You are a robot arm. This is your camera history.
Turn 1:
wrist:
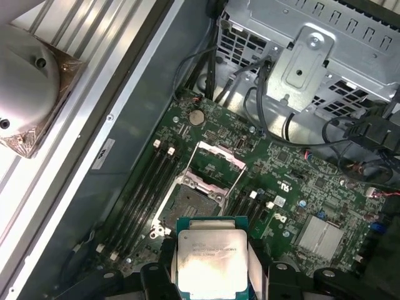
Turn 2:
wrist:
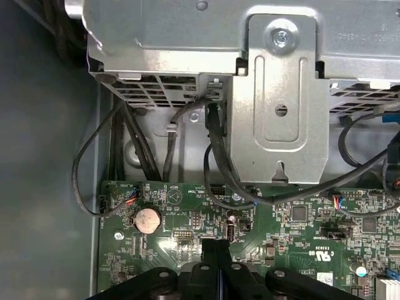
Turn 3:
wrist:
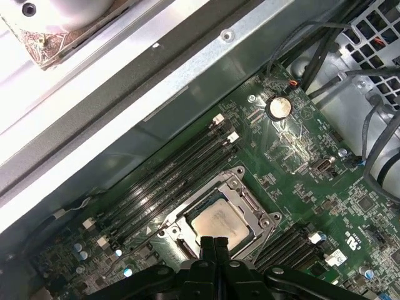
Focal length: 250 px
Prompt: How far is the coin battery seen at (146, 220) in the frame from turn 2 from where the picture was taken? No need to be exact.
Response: 20 centimeters

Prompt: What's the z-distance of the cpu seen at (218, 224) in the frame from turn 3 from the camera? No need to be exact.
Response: 23 centimeters

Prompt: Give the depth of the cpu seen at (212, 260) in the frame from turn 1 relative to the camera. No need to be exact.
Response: 15 centimeters

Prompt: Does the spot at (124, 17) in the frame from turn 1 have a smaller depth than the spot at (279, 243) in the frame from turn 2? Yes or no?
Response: no

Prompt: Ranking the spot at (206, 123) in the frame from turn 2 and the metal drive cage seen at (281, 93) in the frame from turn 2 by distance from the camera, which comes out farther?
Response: the spot at (206, 123) in the frame from turn 2

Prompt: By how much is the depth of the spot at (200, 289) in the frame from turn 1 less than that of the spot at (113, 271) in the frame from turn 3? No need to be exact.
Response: 8 centimeters

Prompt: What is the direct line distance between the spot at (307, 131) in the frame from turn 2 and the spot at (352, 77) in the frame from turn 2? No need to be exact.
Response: 4 centimeters

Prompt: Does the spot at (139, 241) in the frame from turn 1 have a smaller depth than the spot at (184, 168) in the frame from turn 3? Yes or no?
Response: no

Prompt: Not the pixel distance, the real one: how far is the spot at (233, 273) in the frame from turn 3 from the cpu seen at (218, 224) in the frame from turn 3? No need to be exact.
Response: 12 centimeters

